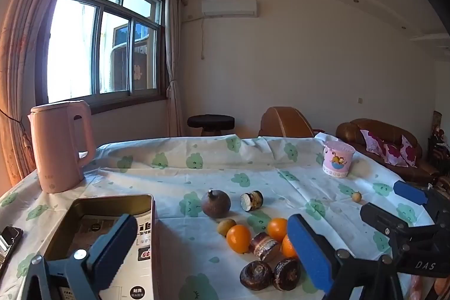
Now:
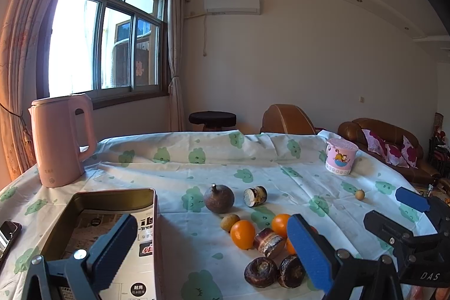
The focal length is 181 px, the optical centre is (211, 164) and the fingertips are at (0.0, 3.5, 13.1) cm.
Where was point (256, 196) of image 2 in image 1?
[253, 201]
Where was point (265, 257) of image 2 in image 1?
[260, 261]
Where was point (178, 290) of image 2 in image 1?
[176, 293]
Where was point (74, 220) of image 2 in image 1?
[74, 225]
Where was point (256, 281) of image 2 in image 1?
[252, 284]
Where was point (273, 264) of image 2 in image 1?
[267, 268]
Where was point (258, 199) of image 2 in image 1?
[254, 204]
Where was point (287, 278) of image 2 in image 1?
[281, 281]
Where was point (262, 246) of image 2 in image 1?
[258, 250]
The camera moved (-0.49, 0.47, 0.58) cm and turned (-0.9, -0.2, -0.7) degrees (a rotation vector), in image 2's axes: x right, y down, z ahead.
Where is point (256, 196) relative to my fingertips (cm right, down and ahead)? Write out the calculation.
Match in image 1: (253, 201)
Lens distortion: small
Corrected for the turn = (253, 201) rotated by (0.9, 0.2, 0.7) degrees = (253, 199)
Shift in x = 253 - 256 = -3 px, too small to triangulate
Estimated depth ≈ 29.8 cm
Right of the camera ≈ 7.8 cm
Down from the camera ≈ 5.6 cm
Offset = (right, down, depth) - fingertips = (7.8, 5.6, 29.8) - (0.0, 3.5, 13.1) = (7.8, 2.1, 16.7) cm
If I closed now, would that point be between the fingertips? no
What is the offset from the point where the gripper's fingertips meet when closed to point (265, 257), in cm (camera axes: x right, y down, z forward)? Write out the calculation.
Match in image 1: (260, 261)
Lens distortion: too large to triangulate
Estimated depth ≈ 18.1 cm
Right of the camera ≈ 6.2 cm
Down from the camera ≈ 10.8 cm
Offset = (right, down, depth) - fingertips = (6.2, 10.8, 18.1) - (0.0, 3.5, 13.1) = (6.2, 7.3, 5.0) cm
If I closed now, would that point be between the fingertips? no
